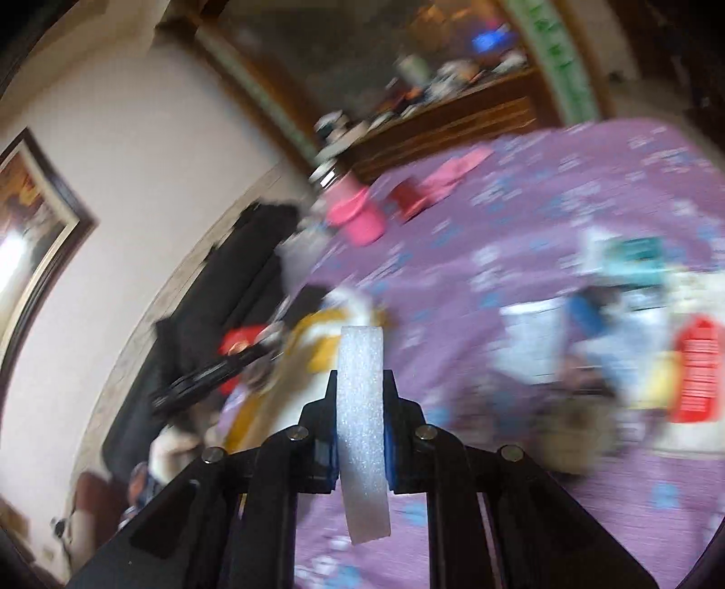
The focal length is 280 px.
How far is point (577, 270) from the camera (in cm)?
24.6
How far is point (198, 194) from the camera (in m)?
1.367
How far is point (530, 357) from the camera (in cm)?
23.0
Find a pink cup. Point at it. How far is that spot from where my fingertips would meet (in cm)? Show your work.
Where the fingertips would meet: pixel (363, 382), depth ≈ 12.9 cm
Pink cup: pixel (356, 215), depth ≈ 52.6 cm
Ahead = object depth - fingertip depth = 52.6 - 12.9 = 39.7 cm
Right of the fingertips ≈ -1.1 cm
Down from the fingertips ≈ -21.2 cm
Straight-line distance = √(ahead² + right² + down²) = √(39.7² + (-1.1)² + (-21.2)²) = 45.0 cm
